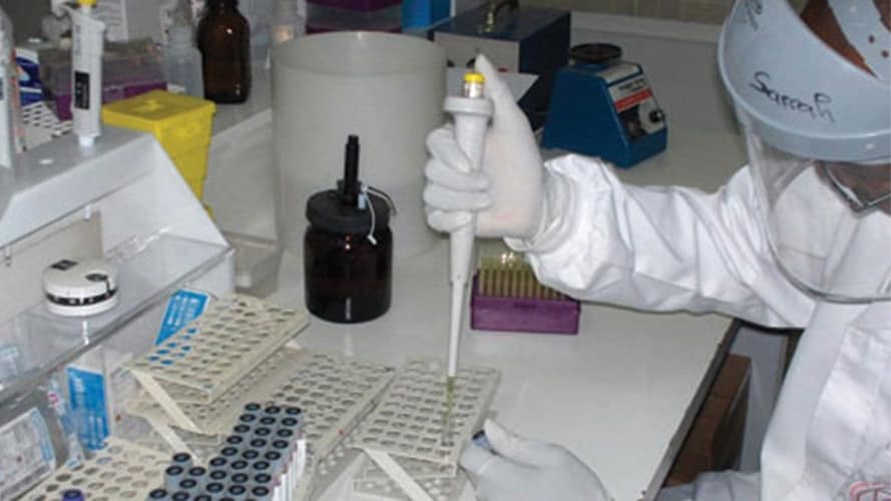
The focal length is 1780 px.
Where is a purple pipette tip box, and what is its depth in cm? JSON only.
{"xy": [523, 314], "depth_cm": 204.7}
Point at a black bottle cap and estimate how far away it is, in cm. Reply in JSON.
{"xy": [347, 201], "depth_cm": 199.4}
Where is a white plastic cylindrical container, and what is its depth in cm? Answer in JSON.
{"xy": [359, 107], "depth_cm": 210.3}
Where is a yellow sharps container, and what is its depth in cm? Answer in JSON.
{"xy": [170, 128], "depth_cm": 189.1}
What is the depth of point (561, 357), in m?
2.01
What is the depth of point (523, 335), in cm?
205.2
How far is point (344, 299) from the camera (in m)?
2.04
